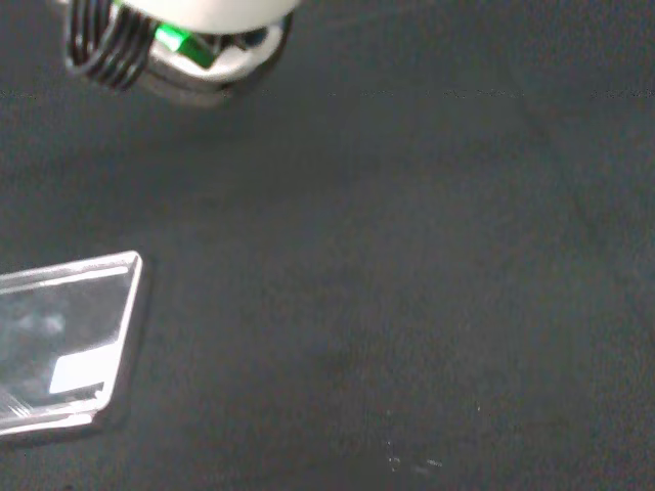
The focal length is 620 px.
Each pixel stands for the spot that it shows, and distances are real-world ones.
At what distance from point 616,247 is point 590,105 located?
108 millimetres

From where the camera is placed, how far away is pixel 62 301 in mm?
345

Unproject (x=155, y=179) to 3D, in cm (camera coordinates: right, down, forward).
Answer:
(-11.3, -4.3, 40.4)

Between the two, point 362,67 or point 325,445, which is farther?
point 362,67

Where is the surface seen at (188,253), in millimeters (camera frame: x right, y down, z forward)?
(-79, 4, 350)

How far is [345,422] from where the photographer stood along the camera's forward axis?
0.258 meters

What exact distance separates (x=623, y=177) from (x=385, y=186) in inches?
4.77

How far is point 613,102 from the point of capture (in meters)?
0.357

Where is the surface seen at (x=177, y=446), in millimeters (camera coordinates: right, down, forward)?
(-65, 86, 269)

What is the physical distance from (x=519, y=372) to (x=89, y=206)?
0.926ft

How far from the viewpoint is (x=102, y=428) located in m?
0.284

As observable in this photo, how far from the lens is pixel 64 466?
27.5cm

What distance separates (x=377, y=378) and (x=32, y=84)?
0.430 m

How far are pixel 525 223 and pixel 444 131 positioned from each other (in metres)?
0.089

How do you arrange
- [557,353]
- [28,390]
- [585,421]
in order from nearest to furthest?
[585,421], [557,353], [28,390]

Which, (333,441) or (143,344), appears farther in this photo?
(143,344)

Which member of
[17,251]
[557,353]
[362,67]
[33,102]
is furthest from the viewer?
[33,102]

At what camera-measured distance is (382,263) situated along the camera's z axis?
31.3cm

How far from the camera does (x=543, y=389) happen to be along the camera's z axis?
0.819ft

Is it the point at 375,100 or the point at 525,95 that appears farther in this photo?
the point at 375,100

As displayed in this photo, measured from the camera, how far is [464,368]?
263mm

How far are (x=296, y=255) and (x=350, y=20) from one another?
24.1 centimetres

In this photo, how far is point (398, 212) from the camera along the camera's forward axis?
0.335m
